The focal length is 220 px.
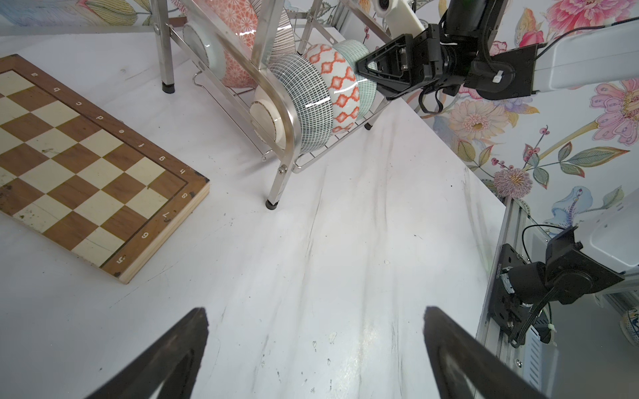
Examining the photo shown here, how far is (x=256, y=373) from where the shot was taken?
0.22 metres

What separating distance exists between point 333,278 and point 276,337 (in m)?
0.10

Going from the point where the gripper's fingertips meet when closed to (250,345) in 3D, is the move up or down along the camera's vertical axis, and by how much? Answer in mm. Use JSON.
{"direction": "down", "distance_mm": 96}

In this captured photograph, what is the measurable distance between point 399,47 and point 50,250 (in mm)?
444

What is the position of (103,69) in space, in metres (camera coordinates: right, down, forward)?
(-0.297, -0.161, 0.311)

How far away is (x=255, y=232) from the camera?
29.1 centimetres

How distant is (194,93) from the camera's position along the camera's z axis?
35.8 centimetres

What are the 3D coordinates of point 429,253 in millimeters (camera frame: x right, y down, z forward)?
(203, 101, 402)

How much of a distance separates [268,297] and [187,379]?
186 millimetres

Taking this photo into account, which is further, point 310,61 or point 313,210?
point 313,210

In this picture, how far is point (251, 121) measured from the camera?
26.8 cm

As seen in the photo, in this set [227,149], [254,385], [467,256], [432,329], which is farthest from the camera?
[467,256]

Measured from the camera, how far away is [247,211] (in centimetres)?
30.0

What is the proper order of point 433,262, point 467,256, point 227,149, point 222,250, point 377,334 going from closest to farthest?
point 222,250 < point 377,334 < point 227,149 < point 433,262 < point 467,256

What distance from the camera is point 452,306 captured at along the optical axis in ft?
1.20

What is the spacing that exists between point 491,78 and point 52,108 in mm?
532

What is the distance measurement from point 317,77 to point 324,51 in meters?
0.06

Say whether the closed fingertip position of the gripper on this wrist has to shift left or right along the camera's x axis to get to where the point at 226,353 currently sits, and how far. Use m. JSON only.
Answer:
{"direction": "left", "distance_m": 0.088}

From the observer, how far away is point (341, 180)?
39.9 cm

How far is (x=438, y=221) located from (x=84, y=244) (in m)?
0.52

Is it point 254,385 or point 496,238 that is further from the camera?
point 496,238

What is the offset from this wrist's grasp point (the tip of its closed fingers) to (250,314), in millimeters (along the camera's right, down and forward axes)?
(-71, 73, 151)

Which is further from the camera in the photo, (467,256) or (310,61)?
(467,256)

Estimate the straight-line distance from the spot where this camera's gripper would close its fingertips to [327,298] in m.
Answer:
0.21

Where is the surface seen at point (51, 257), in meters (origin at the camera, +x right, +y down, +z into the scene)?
(-0.238, 0.054, 0.201)

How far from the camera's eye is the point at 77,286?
0.20m

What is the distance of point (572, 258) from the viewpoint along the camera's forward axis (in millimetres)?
339
